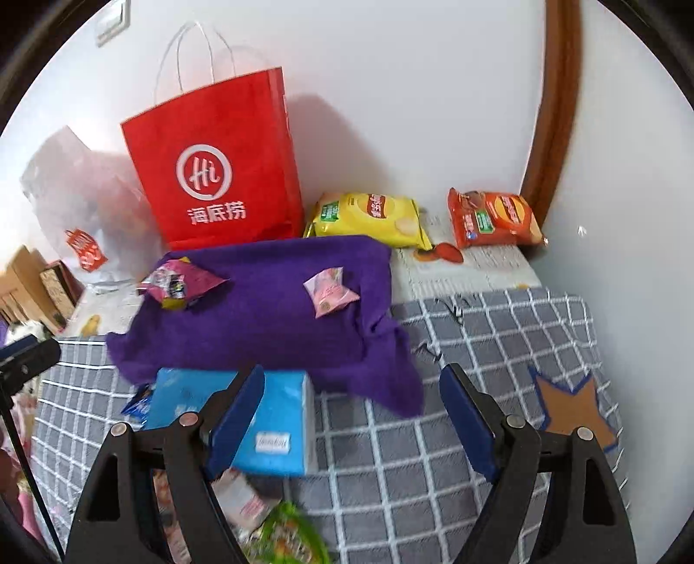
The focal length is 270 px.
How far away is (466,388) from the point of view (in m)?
0.086

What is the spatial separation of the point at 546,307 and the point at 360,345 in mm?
279

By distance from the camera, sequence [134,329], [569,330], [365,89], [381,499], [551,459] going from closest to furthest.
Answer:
[551,459], [381,499], [134,329], [569,330], [365,89]

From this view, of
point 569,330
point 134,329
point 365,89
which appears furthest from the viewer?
point 365,89

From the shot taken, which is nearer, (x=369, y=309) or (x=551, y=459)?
(x=551, y=459)

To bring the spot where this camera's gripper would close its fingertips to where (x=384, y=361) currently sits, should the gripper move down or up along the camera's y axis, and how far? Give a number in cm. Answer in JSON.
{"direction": "down", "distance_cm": 2.4}

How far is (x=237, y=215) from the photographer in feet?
1.107

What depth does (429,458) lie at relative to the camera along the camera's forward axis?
0.205 m

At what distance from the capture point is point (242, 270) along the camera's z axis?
1.214ft

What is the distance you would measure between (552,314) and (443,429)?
9.57 inches

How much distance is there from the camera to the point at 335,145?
1.285 ft

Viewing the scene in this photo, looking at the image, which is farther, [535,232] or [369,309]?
[535,232]

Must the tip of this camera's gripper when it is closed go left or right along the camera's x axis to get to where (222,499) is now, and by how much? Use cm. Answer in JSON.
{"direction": "left", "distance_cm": 9.9}

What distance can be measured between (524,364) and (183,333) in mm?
425

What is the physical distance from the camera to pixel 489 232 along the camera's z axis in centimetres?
39.6

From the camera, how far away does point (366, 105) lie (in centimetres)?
34.5

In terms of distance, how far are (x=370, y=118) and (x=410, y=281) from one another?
271mm

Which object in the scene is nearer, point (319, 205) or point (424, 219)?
point (319, 205)

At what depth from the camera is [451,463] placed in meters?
0.199

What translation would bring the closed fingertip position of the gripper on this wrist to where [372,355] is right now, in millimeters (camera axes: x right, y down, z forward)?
(18, 20, 117)

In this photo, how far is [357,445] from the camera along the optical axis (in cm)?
21.9

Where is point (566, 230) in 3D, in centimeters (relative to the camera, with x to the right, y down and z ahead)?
(41.9, -12.7, 38.9)

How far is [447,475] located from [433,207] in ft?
1.485

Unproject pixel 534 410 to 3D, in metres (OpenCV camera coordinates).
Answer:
(0.198, 0.126, 0.222)

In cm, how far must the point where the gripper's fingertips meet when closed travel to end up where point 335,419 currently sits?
13.6

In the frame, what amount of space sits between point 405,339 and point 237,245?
272 millimetres

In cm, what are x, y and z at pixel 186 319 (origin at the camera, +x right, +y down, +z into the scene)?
(-22.6, 3.3, 31.3)
